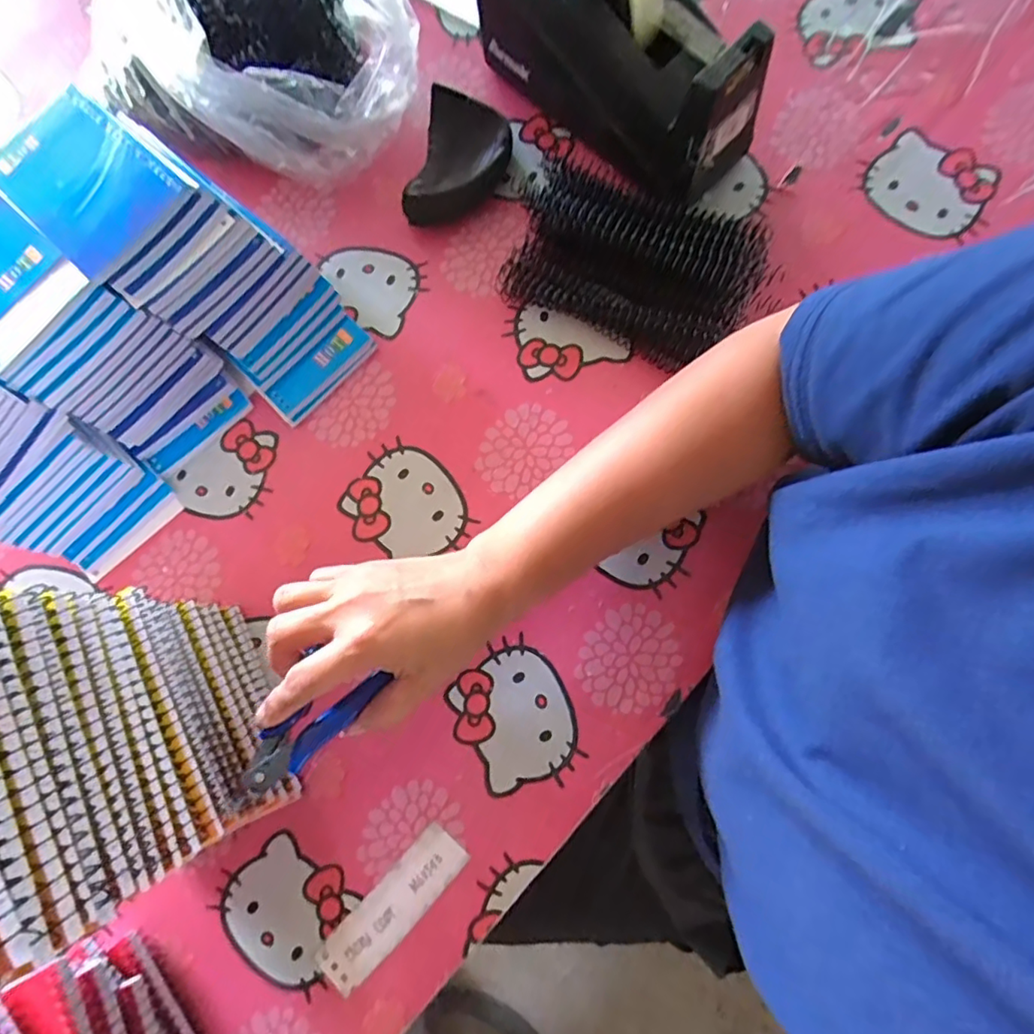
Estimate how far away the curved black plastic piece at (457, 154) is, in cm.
42.1
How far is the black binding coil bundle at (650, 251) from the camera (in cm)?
39.2
